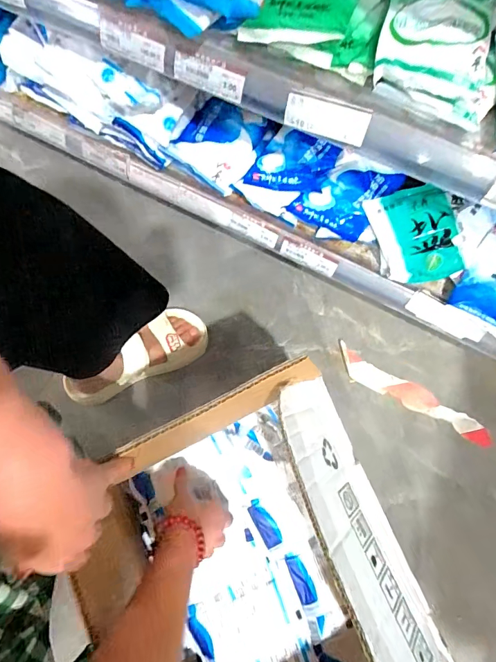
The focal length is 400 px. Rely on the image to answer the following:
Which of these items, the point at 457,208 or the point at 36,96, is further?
the point at 36,96

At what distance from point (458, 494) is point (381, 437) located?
0.142 metres

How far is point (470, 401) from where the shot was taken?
68.0 centimetres

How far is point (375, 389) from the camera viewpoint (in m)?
0.688

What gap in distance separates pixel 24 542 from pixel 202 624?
365 mm

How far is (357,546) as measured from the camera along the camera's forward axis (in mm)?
408

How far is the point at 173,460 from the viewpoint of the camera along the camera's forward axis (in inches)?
20.98

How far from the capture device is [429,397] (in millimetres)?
681

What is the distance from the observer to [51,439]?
0.831 feet

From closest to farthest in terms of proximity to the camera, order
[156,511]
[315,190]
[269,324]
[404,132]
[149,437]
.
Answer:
[149,437] < [404,132] < [156,511] < [315,190] < [269,324]

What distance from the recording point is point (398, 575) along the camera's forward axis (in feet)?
1.457

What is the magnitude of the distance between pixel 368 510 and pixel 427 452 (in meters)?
0.247

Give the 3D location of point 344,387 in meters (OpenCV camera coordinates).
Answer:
(0.164, 0.095, 0.689)

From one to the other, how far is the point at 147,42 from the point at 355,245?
1.239ft

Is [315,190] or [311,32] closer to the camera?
[311,32]

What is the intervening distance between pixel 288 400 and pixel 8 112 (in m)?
0.704

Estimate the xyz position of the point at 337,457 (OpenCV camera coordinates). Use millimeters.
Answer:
(102, 145, 467)

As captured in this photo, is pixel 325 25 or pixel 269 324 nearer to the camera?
pixel 325 25

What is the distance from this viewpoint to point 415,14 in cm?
38.4

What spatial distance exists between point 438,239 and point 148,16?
0.445 metres

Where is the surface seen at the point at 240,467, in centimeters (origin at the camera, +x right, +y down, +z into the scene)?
(-1.1, 18.1, 53.7)

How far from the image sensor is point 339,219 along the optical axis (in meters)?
0.569

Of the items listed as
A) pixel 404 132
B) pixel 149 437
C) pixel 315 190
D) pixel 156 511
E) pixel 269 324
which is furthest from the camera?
pixel 269 324
